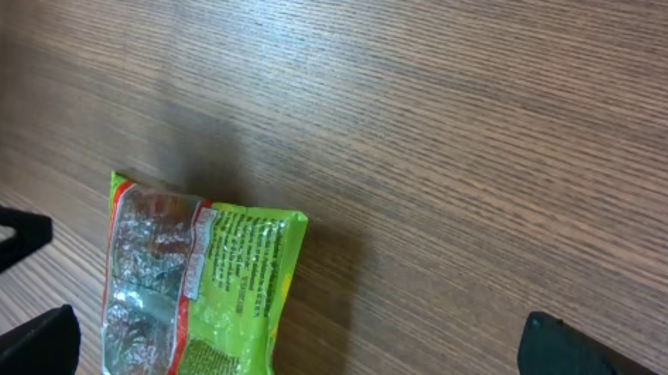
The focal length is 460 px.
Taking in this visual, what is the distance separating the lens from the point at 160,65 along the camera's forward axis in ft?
0.94

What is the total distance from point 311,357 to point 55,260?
222 mm

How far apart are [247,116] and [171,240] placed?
0.270 ft

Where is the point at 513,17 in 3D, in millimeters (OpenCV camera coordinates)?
(79, -75, 204)

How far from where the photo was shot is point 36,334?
7.8 centimetres

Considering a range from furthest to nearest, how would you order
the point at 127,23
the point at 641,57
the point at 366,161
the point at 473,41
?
the point at 127,23, the point at 366,161, the point at 473,41, the point at 641,57

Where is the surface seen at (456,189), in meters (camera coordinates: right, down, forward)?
(0.057, 0.001, 0.219)

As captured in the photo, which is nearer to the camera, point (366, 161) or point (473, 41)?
point (473, 41)

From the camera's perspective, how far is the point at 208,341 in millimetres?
239

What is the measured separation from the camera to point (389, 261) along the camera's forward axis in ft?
0.77

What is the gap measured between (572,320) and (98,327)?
302mm

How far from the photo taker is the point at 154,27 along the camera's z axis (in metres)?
0.29

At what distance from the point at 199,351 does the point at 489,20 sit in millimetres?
218

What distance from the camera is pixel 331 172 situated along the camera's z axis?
0.798 ft

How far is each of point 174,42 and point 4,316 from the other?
0.938 ft

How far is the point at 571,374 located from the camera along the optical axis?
0.08m

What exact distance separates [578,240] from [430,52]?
10.5cm

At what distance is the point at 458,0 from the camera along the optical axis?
21.3 centimetres

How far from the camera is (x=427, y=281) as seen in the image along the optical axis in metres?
0.23

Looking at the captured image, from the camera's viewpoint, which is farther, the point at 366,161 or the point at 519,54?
the point at 366,161

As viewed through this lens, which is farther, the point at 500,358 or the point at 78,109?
the point at 78,109

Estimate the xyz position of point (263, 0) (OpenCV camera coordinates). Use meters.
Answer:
(-0.040, -0.107, 0.253)

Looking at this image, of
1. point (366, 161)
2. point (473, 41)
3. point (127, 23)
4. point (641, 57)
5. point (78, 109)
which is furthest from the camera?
point (78, 109)
